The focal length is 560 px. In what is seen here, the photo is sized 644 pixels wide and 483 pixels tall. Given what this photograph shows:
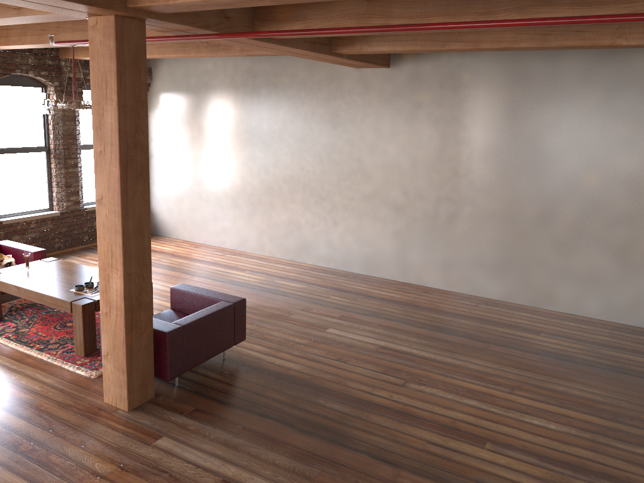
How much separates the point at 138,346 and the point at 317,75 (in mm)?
5287

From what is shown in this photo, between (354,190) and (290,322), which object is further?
(354,190)

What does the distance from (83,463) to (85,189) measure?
670 cm

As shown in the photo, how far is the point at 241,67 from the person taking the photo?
9.17m

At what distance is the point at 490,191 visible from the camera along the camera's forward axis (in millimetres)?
7440

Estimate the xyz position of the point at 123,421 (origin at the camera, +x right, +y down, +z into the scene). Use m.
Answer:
(-1.57, 1.62, 4.40)

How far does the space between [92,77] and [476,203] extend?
204 inches

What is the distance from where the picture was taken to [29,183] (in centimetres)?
879

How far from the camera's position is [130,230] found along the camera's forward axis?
4313mm

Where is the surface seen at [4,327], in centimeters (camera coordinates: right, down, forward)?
(-347, 122, 608)

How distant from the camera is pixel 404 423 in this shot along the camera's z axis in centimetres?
450

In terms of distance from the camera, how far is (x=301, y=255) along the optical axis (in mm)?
9112

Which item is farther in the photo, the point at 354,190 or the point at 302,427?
the point at 354,190

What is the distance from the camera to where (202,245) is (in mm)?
10023

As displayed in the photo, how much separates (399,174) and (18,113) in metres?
5.87

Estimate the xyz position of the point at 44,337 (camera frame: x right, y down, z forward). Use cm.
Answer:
(-292, 128, 586)

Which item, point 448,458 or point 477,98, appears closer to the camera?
point 448,458

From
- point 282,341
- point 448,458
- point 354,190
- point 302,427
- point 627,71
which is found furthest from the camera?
point 354,190

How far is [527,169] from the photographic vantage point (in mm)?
7163

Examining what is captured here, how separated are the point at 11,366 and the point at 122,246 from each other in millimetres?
2069

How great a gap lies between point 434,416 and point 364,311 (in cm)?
245

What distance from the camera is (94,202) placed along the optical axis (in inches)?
388

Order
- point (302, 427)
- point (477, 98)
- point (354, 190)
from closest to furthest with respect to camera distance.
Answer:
1. point (302, 427)
2. point (477, 98)
3. point (354, 190)
